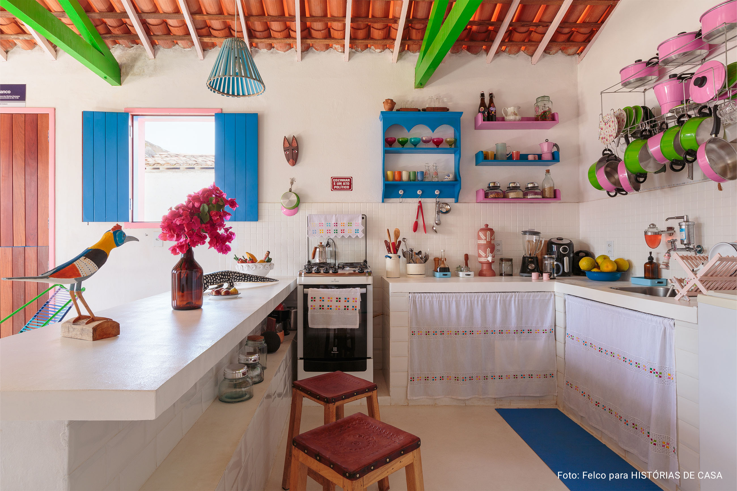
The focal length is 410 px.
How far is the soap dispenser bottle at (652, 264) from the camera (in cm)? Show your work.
Opposite edges: (651, 251), (651, 279)
Real size ≈ 19.2 cm
Apparent size = 279 - 251 = 28 px
Distance = focal length * real size / apparent size = 410 * 19.2 / 28 = 281.1 cm
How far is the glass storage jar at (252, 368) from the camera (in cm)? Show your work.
Opposite edges: (245, 352), (257, 383)
Real size ≈ 16.2 cm
Apparent size = sqrt((257 - 245)^2 + (383 - 352)^2) = 33 px
Distance = focal length * real size / apparent size = 410 * 16.2 / 33 = 201.3 cm
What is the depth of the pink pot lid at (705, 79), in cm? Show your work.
Opposite edges: (720, 62), (694, 101)
Real size ≈ 24.7 cm
Apparent size = sqrt((720 - 694)^2 + (101 - 62)^2) = 47 px
Distance = focal length * real size / apparent size = 410 * 24.7 / 47 = 215.5 cm
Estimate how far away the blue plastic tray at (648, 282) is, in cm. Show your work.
Opposite edges: (630, 280), (667, 282)
Real size ≈ 25.3 cm
Apparent size = sqrt((667 - 630)^2 + (282 - 280)^2) = 37 px
Distance = focal length * real size / apparent size = 410 * 25.3 / 37 = 280.4 cm
